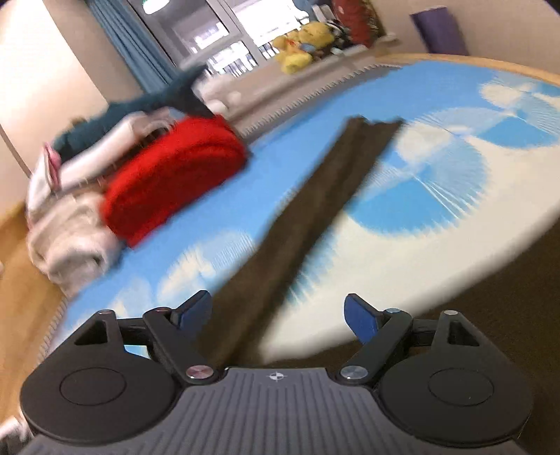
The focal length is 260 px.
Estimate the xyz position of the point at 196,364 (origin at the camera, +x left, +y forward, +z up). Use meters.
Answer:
(0.022, 0.060, -0.034)

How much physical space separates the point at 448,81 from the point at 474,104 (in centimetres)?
20.3

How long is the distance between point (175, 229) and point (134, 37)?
1673mm

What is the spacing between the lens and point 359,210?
405 mm

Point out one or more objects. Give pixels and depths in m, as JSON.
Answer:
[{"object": "bed cover", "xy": [437, 228], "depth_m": 0.294}]

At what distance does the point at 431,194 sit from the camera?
33.9cm

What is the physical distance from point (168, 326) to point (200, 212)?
0.740 meters

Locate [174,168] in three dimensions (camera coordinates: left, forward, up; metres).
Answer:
(0.326, 0.760, 0.208)

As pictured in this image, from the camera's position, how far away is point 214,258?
53.8 centimetres

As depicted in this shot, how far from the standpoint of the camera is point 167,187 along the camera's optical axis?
80.1cm

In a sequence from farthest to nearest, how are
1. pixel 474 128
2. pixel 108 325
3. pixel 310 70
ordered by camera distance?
1. pixel 310 70
2. pixel 474 128
3. pixel 108 325

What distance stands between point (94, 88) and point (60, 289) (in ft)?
3.562

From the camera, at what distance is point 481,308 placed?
187 mm

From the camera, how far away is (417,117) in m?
0.513

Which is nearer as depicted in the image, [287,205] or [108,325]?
[108,325]

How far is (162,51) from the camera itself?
1507mm

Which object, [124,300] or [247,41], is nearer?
[124,300]

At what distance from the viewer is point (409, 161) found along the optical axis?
0.419 meters
